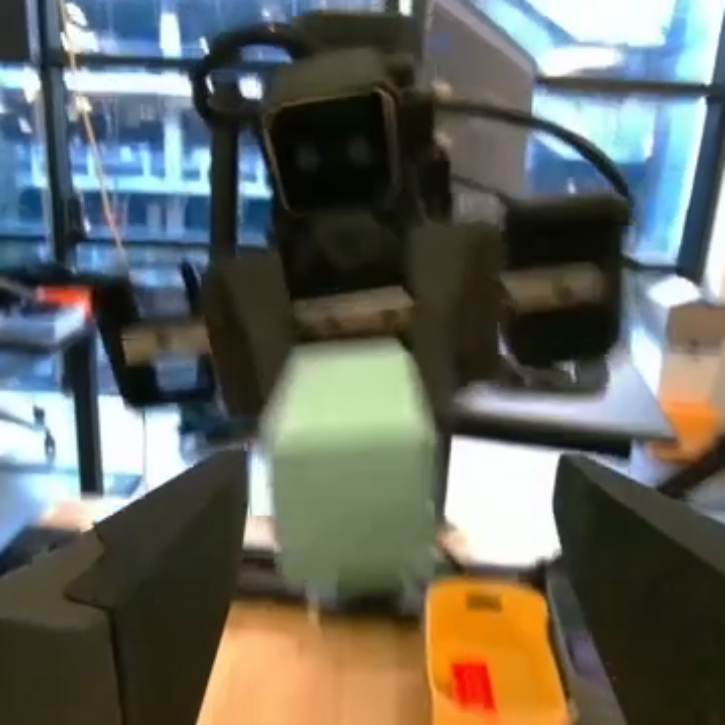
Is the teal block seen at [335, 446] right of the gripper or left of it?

left

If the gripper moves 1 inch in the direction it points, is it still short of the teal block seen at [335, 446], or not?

no

